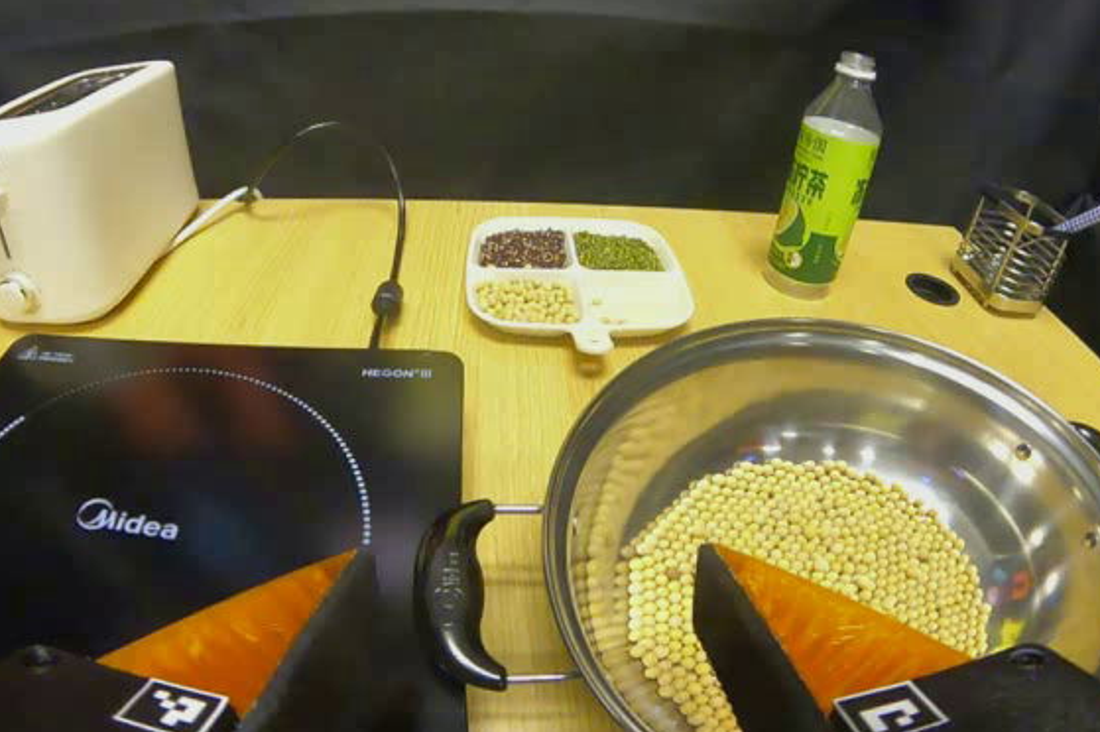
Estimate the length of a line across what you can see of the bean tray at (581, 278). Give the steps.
Physical size: about 15.0 cm
Opposite edges: (465, 286), (689, 286)
Apparent size = 689 - 465 = 224 px
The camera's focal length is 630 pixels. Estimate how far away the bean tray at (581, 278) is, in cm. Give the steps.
Distance = focal length * physical size / apparent size = 630 * 15.0 / 224 = 42.2 cm
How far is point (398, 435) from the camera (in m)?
0.249
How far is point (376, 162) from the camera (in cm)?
62.0
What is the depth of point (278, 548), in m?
0.188
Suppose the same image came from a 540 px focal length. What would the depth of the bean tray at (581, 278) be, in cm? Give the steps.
Distance = focal length * physical size / apparent size = 540 * 15.0 / 224 = 36.2 cm
